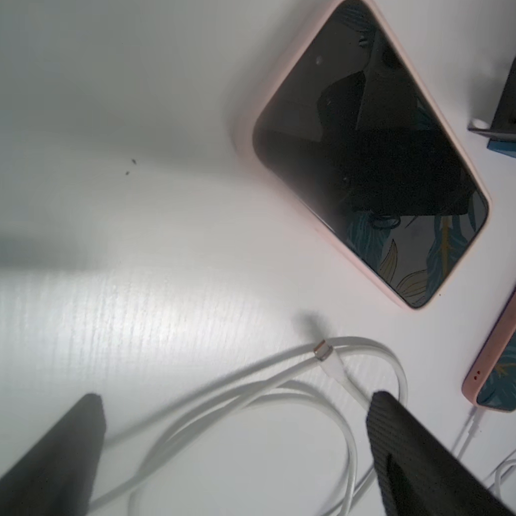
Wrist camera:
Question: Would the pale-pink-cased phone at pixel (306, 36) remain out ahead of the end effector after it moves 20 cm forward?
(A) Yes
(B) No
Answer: B

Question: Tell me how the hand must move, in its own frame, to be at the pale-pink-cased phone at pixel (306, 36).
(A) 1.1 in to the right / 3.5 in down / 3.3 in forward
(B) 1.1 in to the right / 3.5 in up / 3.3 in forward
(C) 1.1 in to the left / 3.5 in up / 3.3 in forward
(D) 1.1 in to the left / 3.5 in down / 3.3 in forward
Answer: B

